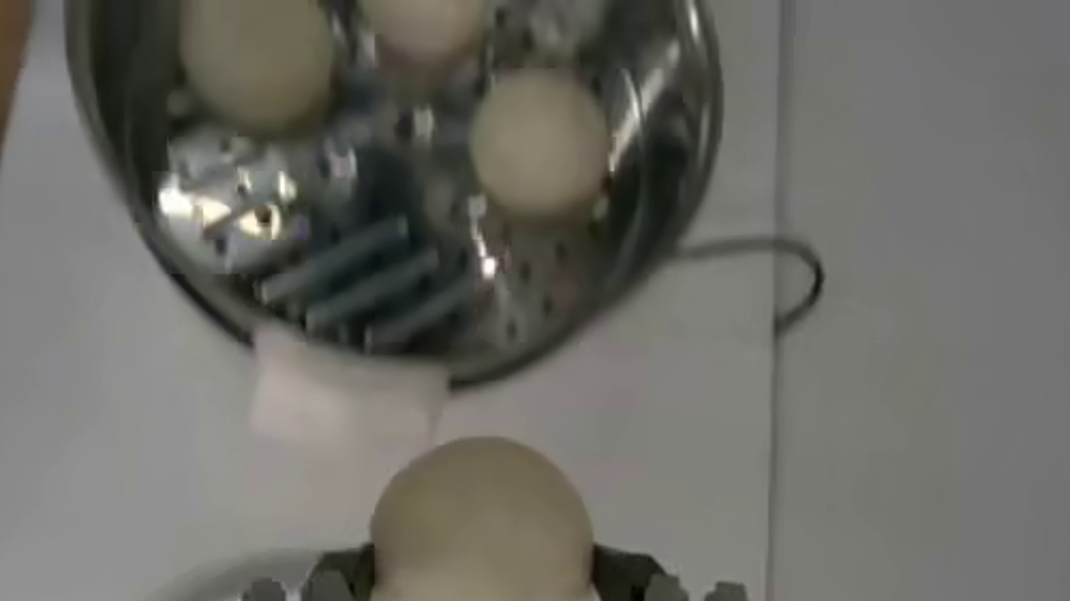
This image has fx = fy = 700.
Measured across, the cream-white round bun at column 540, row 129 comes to 7.1 centimetres.
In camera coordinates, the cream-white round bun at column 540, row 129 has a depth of 34.8 centimetres.
